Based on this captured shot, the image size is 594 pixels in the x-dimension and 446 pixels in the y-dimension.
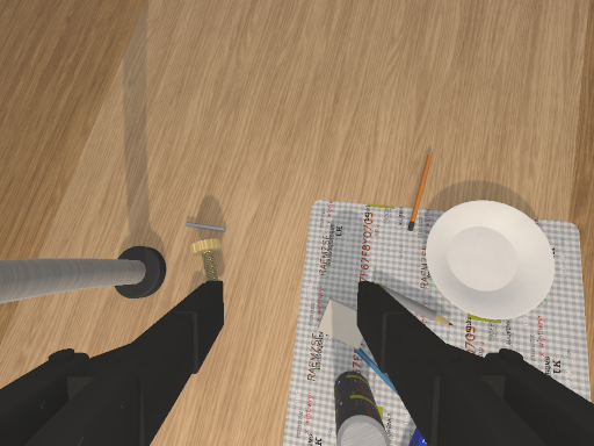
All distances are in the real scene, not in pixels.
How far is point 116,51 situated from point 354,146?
1598mm

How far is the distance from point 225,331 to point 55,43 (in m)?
1.98

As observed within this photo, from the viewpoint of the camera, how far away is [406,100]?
1.531 feet

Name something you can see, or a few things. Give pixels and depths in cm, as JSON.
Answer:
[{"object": "marker", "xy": [415, 307], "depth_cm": 38.5}, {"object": "can", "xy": [357, 412], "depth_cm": 27.1}, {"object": "bolt", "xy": [207, 256], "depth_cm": 42.2}, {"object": "plate", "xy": [490, 259], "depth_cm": 39.5}, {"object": "pencil", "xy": [375, 368], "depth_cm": 38.2}, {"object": "box", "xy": [341, 323], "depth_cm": 37.4}]

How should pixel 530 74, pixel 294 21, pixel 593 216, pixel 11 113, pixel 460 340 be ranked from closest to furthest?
pixel 460 340, pixel 530 74, pixel 294 21, pixel 593 216, pixel 11 113

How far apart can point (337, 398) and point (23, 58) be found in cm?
224.4

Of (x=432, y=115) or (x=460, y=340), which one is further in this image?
(x=432, y=115)

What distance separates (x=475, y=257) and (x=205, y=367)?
18.14 inches

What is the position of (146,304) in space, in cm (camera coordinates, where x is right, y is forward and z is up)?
(-26.3, 45.1, -14.3)

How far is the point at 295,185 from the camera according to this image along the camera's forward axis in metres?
0.46

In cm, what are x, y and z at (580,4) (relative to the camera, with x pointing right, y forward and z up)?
(50.8, 46.2, 39.2)

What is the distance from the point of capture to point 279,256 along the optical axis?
440 mm

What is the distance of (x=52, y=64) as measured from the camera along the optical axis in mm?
1408

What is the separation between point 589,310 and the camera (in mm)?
891

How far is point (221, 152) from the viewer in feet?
1.61

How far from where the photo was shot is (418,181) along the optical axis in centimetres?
43.6

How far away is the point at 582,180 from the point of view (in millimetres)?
974

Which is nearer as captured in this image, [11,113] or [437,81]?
[437,81]
